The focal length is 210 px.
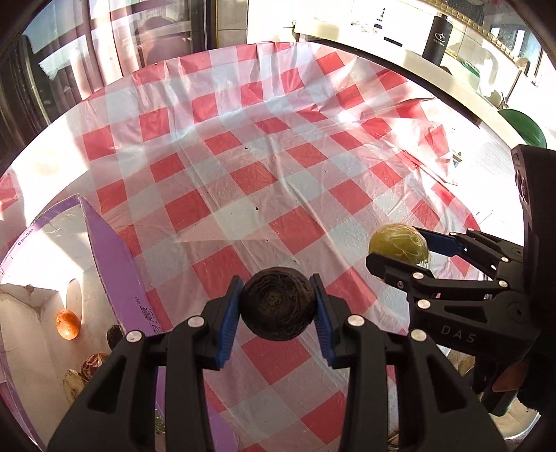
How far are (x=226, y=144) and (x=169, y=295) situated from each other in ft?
0.909

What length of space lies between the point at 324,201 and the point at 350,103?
279mm

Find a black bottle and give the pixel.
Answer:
(438, 38)

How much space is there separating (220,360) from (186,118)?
41.7 centimetres

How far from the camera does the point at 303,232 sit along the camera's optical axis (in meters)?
0.285

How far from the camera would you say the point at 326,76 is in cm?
40.3

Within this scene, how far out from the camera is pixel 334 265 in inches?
10.37

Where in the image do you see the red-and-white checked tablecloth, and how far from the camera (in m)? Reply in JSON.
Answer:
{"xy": [243, 181], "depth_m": 0.323}

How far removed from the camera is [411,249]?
0.462ft

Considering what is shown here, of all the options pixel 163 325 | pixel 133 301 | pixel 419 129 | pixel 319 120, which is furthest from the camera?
pixel 319 120

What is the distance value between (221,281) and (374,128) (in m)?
0.459

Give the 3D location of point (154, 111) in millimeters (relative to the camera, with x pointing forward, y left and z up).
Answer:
(293, 217, 209)

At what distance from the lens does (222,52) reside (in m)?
0.294

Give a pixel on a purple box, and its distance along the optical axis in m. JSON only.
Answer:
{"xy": [115, 271], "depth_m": 0.148}

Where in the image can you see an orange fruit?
[68,323]

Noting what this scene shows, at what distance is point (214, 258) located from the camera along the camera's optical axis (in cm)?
25.5

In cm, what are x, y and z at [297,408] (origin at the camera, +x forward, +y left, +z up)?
(17.3, -2.2, -19.6)

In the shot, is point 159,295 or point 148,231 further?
point 148,231

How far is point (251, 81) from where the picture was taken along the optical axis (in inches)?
14.89

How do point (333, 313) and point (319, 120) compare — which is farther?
point (319, 120)

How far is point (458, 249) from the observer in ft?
0.443
